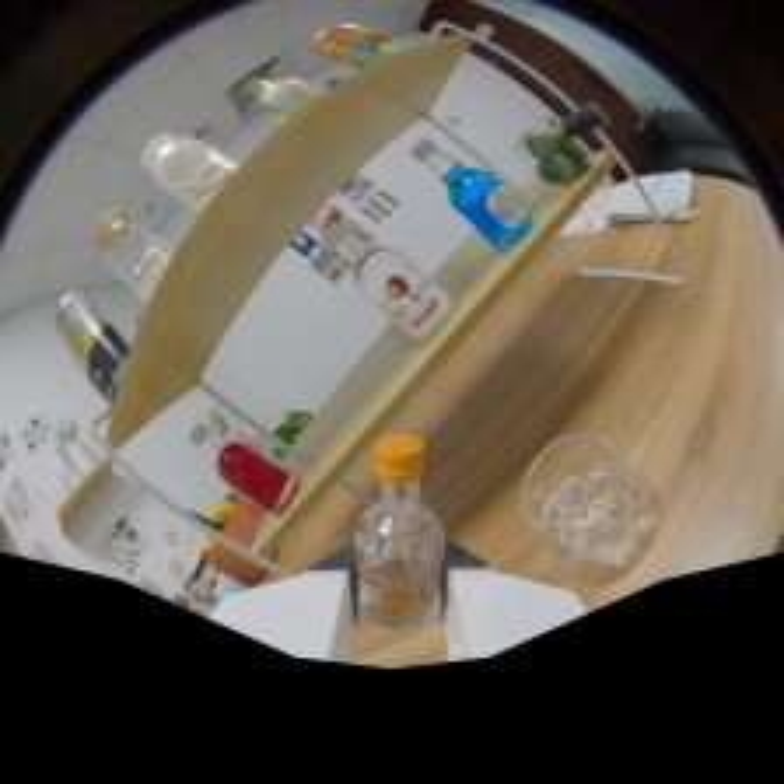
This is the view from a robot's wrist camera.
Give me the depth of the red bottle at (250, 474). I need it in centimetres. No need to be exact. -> 21
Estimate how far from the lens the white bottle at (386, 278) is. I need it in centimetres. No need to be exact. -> 18
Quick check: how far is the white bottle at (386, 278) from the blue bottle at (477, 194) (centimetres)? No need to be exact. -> 9
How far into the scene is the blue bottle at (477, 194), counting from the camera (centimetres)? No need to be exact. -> 16
